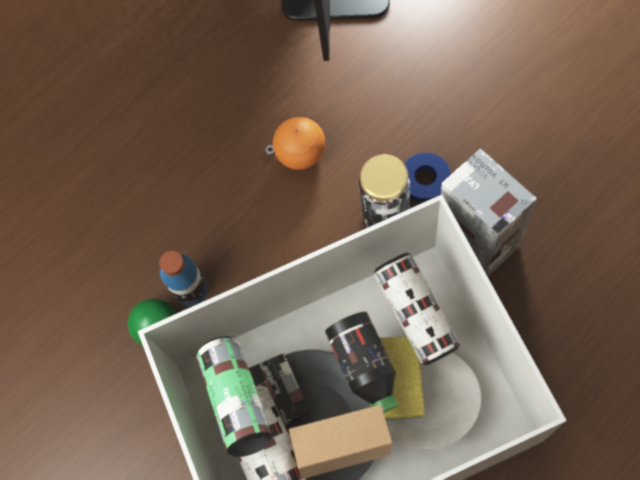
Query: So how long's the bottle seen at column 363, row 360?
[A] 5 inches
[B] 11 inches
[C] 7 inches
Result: A
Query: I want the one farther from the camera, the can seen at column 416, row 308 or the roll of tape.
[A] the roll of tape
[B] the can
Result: A
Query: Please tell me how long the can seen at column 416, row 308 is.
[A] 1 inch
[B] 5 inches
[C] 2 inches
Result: B
